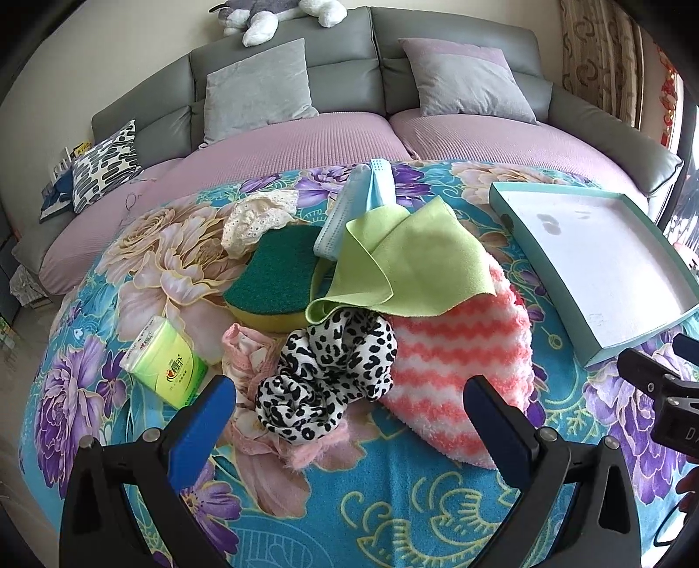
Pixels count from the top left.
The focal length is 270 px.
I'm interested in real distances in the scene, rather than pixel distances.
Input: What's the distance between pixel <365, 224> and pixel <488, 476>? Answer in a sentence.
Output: The Euclidean distance from pixel <365, 224> to pixel <488, 476> measures 18.6 centimeters.
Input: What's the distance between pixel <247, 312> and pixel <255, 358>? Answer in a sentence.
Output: The Euclidean distance from pixel <247, 312> to pixel <255, 358> measures 4.3 centimeters.
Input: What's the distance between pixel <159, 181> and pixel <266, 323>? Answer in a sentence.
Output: The Euclidean distance from pixel <159, 181> to pixel <266, 323> measures 70.3 centimeters.
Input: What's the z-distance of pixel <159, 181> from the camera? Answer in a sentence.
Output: Along the camera's viewing axis, pixel <159, 181> is 56.6 centimeters out.
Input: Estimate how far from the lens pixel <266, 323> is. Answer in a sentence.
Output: Pixel <266, 323> lies at roughly 18.8 centimeters from the camera.
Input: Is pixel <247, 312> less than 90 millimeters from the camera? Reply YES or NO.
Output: NO
